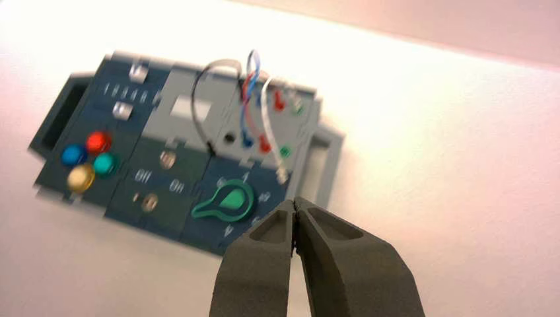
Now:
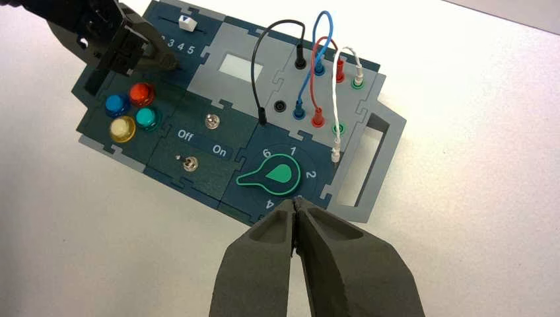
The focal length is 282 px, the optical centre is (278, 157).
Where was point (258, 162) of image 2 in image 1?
[213, 193]
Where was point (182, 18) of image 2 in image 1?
[132, 71]
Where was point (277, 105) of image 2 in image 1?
[227, 138]
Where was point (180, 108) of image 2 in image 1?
[137, 151]
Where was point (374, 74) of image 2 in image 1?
[311, 100]
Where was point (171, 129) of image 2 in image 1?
[129, 171]
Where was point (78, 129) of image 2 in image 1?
[36, 183]
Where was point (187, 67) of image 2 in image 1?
[140, 113]
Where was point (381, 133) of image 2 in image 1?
[323, 151]
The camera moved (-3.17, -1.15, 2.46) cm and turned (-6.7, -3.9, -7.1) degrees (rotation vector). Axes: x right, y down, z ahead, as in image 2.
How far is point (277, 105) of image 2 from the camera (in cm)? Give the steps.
Match in image 1: (227, 138)
Lens distortion: small
With the camera's turn undone = (227, 138) rotated by (6.7, 3.9, 7.1) degrees = (251, 100)
Disparity in x = 251 - 277 = -26 px
Pixels from centre = 251 - 278 = -27 px
Depth = (focal length × move right - pixels from centre × move ahead) / disparity = (282 × (-3.17) - (-27) × 2.46) / (-26) = (-893.94 - (-66.42)) / (-26) = -827.52 / (-26) = 31.8 cm
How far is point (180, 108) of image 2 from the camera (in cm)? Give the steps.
Match in image 1: (137, 151)
Lens distortion: small
With the camera's turn undone = (137, 151) rotated by (6.7, 3.9, 7.1) degrees = (162, 103)
Disparity in x = 162 - 180 = -18 px
Pixels from centre = 162 - 278 = -116 px
Depth = (focal length × move right - pixels from centre × move ahead) / disparity = (282 × (-3.17) - (-116) × 2.46) / (-18) = (-893.94 - (-285.36)) / (-18) = -608.58 / (-18) = 33.8 cm
